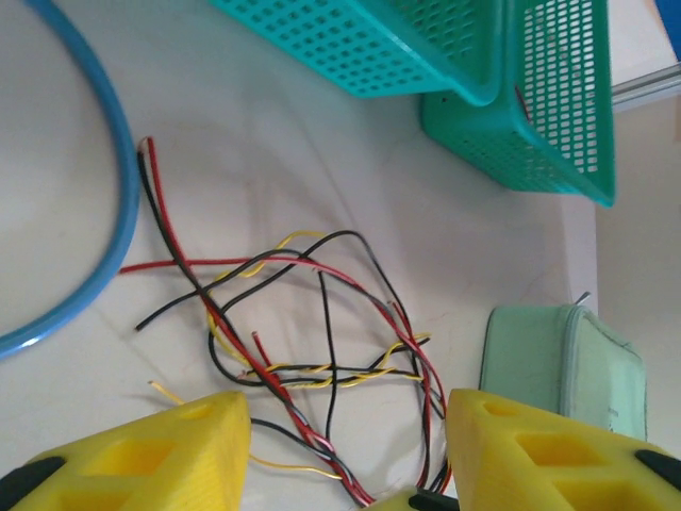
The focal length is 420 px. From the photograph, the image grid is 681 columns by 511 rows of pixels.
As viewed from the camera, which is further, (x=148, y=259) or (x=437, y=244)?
(x=437, y=244)

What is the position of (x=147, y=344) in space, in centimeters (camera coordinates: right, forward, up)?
(-10.1, 21.8, -4.7)

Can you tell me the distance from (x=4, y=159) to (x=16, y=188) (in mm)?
14

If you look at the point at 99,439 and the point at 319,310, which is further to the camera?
the point at 319,310

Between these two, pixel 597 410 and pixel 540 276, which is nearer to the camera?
pixel 597 410

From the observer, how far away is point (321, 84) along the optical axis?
1.045 feet

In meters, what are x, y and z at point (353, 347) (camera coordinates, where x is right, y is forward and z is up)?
(0.010, 0.317, -0.070)

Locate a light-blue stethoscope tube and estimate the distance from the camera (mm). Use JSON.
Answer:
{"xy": [120, 213], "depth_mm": 213}

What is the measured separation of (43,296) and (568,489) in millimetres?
213

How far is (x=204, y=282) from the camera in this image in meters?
0.242

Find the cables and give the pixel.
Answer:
[428, 371]

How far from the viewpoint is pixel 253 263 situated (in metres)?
0.254

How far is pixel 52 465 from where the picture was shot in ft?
0.206

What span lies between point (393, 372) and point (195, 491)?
10.72 inches

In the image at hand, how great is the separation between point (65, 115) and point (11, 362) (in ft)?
0.383

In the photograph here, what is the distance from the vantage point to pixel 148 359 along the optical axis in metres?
0.218

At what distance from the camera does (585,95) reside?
0.500 meters

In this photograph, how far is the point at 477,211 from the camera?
1.506ft

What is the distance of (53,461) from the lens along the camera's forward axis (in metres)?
0.064
